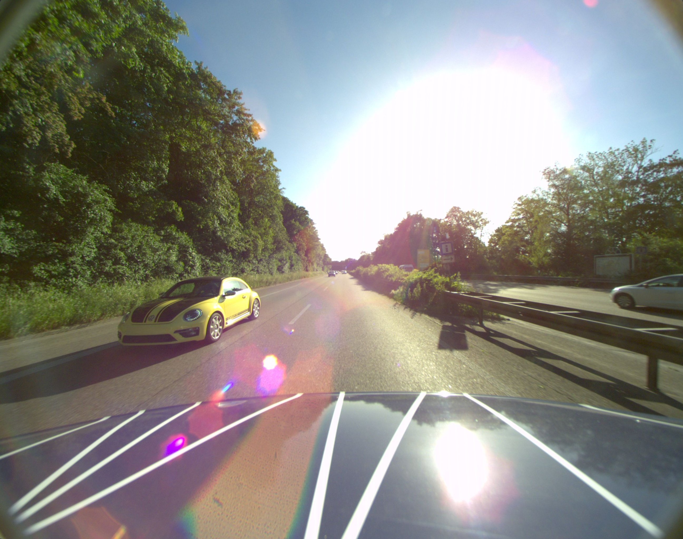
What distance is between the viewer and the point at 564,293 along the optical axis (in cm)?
1581

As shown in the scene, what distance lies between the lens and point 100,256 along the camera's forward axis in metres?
11.3

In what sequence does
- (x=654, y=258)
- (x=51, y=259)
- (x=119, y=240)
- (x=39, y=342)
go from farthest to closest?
1. (x=654, y=258)
2. (x=119, y=240)
3. (x=51, y=259)
4. (x=39, y=342)

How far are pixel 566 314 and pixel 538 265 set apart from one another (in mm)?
23620

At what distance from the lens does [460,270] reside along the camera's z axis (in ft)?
131

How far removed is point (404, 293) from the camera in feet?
41.3

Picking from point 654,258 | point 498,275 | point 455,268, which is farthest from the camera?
point 455,268

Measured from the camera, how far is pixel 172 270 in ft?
50.5

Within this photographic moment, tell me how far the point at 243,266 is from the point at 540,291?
26.8m

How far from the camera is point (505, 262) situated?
33.4 m

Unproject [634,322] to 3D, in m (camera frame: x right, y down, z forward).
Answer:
(9.73, 1.66, 7.99)

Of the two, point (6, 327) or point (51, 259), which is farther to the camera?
point (51, 259)

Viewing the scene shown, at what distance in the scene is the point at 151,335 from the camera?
4669 mm

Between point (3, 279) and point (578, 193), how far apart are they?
40319 millimetres

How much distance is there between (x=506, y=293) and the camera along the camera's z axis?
16791 millimetres

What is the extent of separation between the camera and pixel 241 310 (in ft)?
22.8

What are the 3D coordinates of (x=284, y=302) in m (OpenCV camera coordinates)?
(-3.16, 1.64, 13.07)

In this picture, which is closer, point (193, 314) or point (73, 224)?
point (193, 314)

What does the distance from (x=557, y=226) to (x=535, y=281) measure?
6288 millimetres

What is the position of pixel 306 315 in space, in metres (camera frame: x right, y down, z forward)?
(-1.38, 1.64, 9.03)

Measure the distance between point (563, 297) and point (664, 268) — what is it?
8.79m

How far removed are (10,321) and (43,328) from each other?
83 centimetres

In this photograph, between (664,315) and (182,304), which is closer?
(182,304)
